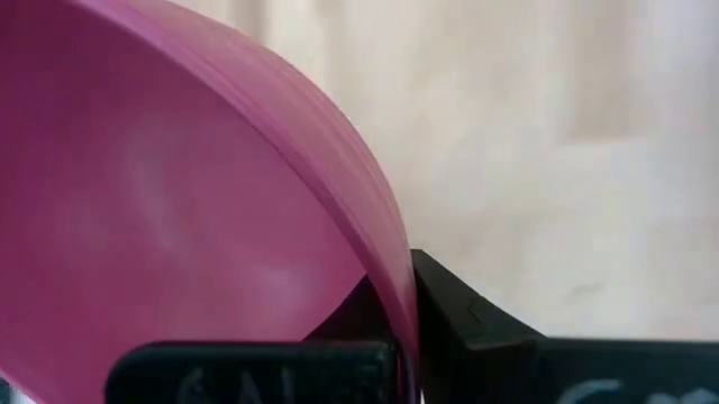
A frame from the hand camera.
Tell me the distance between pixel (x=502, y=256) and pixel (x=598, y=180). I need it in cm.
7.2
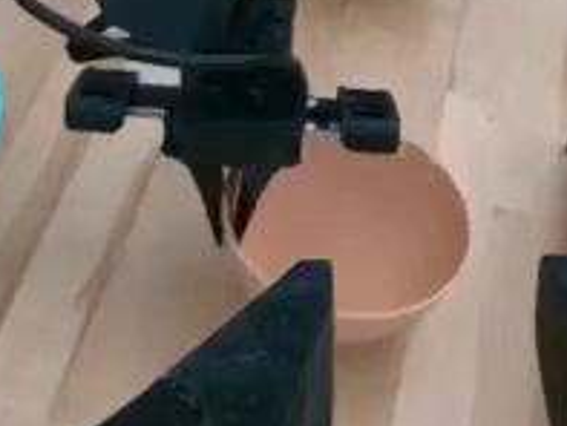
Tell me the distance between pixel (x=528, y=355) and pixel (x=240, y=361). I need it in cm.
54.6
